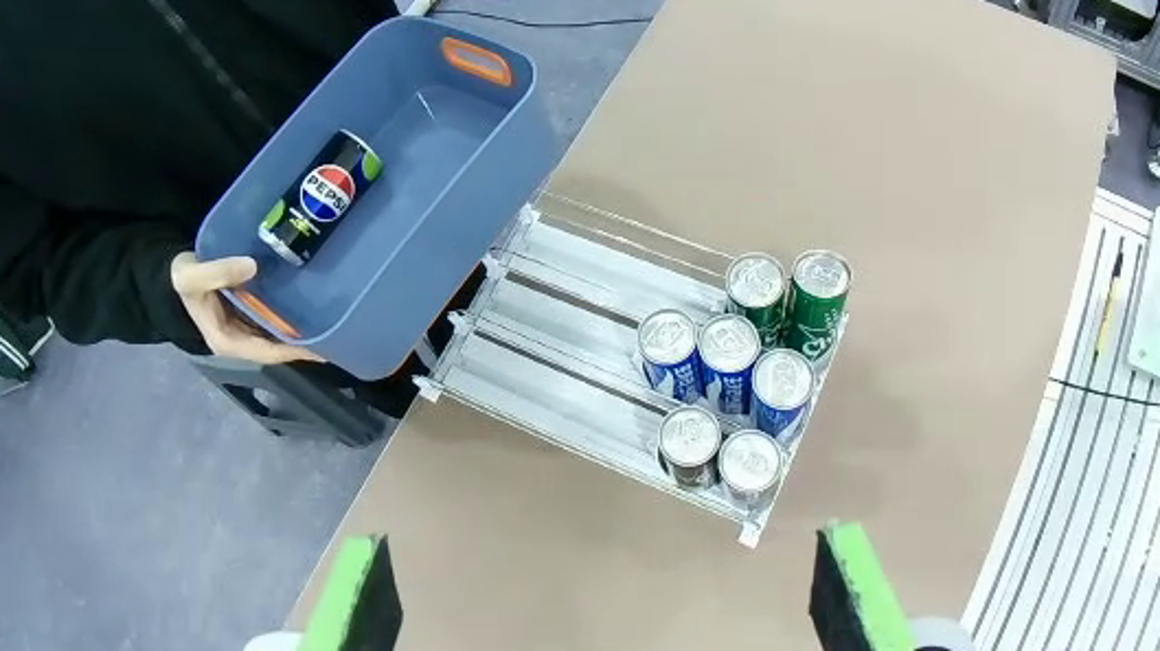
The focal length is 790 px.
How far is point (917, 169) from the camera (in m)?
0.84
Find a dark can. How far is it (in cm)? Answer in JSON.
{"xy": [312, 207], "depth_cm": 62.8}
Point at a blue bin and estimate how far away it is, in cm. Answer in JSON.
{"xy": [439, 97], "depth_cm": 71.1}
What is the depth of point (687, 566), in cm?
71.3
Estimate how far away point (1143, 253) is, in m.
0.89
